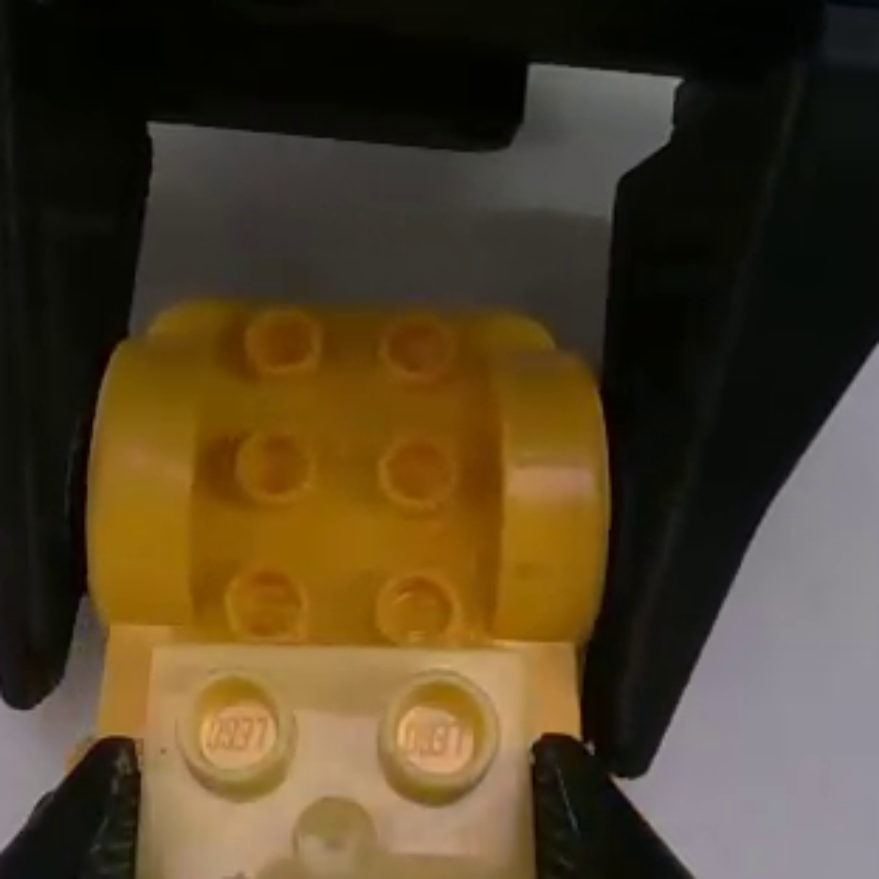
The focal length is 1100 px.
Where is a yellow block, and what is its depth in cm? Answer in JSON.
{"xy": [319, 477], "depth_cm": 10.2}
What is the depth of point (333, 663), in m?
0.095
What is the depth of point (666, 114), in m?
0.178
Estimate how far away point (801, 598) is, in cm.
14.3
